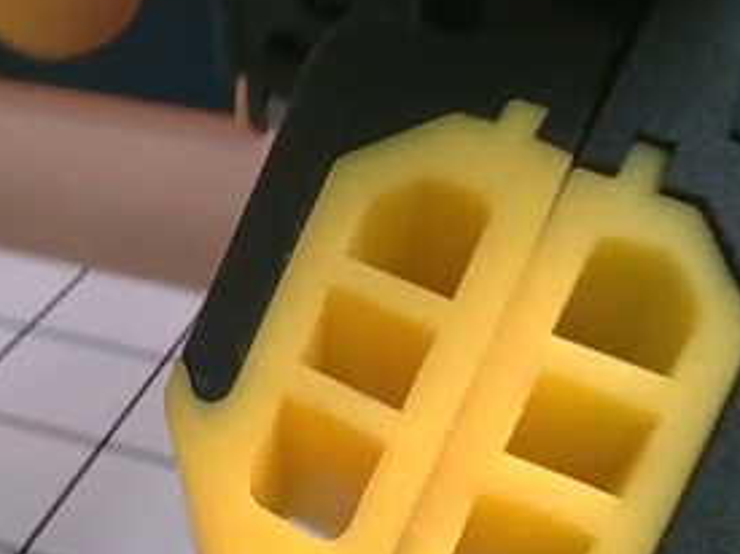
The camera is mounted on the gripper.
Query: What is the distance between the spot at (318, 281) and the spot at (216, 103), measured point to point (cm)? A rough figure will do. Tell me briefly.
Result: Between the spot at (318, 281) and the spot at (216, 103), the distance is 70 centimetres.
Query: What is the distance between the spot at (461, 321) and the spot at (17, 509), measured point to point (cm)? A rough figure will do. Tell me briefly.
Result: Between the spot at (461, 321) and the spot at (17, 509), the distance is 49 centimetres.
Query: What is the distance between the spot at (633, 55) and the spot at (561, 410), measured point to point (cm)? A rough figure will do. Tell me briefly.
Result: Between the spot at (633, 55) and the spot at (561, 410), the distance is 3 centimetres.
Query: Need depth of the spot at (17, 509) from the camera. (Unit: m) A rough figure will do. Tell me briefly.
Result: The spot at (17, 509) lies at roughly 0.53 metres from the camera.
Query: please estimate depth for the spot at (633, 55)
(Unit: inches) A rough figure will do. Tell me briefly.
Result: Along the camera's viewing axis, the spot at (633, 55) is 4 inches out.
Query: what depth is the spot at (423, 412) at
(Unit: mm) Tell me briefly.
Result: From the lens, the spot at (423, 412) is about 96 millimetres away.
